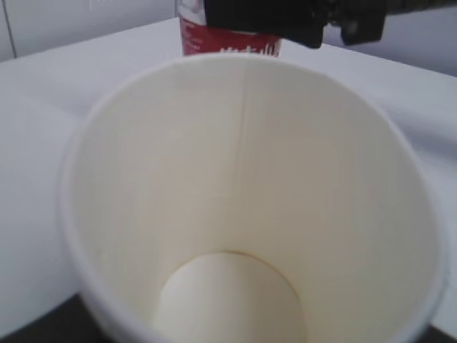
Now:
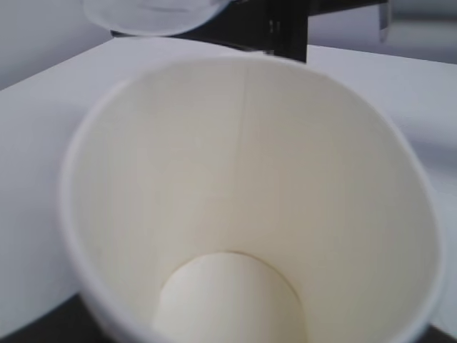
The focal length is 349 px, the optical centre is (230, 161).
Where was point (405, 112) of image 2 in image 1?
[406, 120]
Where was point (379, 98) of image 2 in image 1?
[385, 106]
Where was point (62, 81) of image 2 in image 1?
[109, 46]
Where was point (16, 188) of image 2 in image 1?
[68, 114]
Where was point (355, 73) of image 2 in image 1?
[367, 85]
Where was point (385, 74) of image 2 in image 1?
[393, 90]
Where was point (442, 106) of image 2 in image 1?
[439, 122]
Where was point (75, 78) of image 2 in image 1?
[121, 46]
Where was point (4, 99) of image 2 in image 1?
[58, 51]
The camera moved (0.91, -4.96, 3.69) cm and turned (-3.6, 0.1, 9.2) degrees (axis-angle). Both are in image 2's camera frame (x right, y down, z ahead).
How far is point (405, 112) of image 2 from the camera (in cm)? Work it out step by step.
Same point in image 1: (406, 120)
Lens distortion: small
Without the rotation = (406, 120) rotated by (3.6, -0.1, -9.2) degrees = (397, 70)
Parallax in y = 70 − 112 = -42 px
Pixels from centre = 70 − 161 = -91 px
Depth = (focal length × move down − pixels from centre × move ahead) / parallax = (349 × (-4.96) − (-91) × 3.69) / (-42) = (-1731.04 − (-335.79)) / (-42) = -1395.25 / (-42) = 33.2 cm
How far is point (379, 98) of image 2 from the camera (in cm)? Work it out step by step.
Same point in image 1: (385, 106)
Lens distortion: small
Without the rotation = (385, 106) rotated by (3.6, -0.1, -9.2) degrees = (374, 59)
Parallax in y = 59 − 98 = -39 px
Pixels from centre = 59 − 161 = -102 px
Depth = (focal length × move down − pixels from centre × move ahead) / parallax = (349 × (-4.96) − (-102) × 3.69) / (-39) = (-1731.04 − (-376.38)) / (-39) = -1354.66 / (-39) = 34.7 cm
